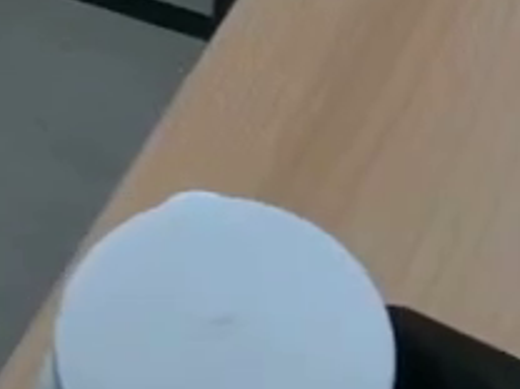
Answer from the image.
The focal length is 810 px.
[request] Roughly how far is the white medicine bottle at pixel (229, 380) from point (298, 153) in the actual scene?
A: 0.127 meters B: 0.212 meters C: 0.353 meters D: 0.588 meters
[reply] A
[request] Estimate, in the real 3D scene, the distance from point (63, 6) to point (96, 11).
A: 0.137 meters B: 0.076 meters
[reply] B
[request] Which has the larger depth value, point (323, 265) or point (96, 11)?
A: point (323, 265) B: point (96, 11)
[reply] B
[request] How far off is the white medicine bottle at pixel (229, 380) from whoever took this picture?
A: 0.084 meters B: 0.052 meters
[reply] A
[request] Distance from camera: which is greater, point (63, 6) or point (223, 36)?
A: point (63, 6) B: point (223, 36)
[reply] A
